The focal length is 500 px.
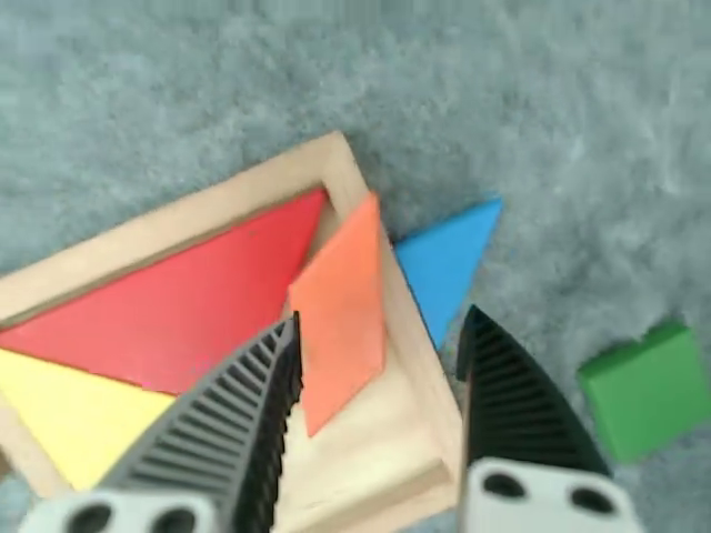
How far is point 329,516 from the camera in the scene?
158mm

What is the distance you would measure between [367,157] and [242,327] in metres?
0.06

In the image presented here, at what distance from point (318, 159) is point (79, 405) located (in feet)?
0.30

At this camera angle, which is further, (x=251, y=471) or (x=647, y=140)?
(x=647, y=140)

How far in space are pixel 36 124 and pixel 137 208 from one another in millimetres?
30

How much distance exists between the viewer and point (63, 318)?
129mm

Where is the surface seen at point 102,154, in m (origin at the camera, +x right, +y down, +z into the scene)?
(-0.060, -0.026, 0.126)

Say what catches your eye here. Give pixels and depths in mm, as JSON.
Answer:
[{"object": "large red triangle", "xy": [178, 305], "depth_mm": 130}, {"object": "blue triangle", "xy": [444, 262], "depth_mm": 136}, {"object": "yellow triangle", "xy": [78, 416], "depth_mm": 139}, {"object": "square wooden tray", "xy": [222, 207], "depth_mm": 124}, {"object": "green square", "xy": [643, 389], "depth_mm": 150}]

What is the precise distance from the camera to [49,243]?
132mm

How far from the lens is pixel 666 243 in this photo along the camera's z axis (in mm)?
145

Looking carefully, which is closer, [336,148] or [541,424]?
[541,424]

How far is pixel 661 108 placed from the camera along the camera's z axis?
13.2 centimetres

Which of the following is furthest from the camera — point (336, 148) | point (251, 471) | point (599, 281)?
point (599, 281)

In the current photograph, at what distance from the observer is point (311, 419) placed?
0.14 m

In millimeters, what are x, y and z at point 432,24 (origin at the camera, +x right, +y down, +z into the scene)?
(21, -56, 121)

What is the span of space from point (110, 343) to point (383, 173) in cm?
8.4

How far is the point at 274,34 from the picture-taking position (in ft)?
0.39

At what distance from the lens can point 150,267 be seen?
0.417 feet
